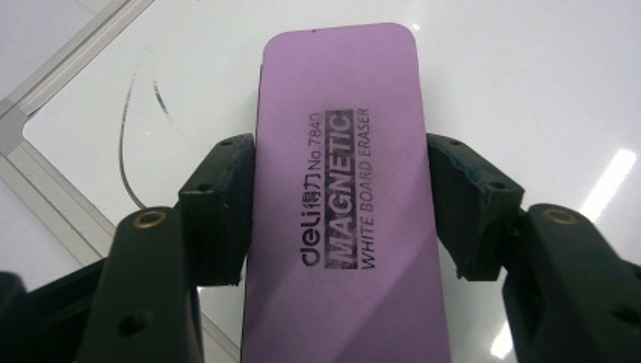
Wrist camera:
How far is it from point [247, 244] over to point [99, 200] in inches?
=> approximately 3.1 inches
Distance of point [287, 152] from the lens in inches?
=> approximately 4.0 inches
Compared with point [448, 165], is point [68, 105] closer to the camera?
=> no
Hey, which is nearer the camera, point [411, 50] or point [99, 200]?
=> point [411, 50]
Tell me the distance from the viewpoint to point [316, 215]. In inches, please.
=> approximately 3.6 inches
How far does the camera sit from point [247, 244] in inches?
=> approximately 3.5 inches
How far do you reckon point [448, 165] is from point [68, 105] in inches?
=> approximately 6.4 inches
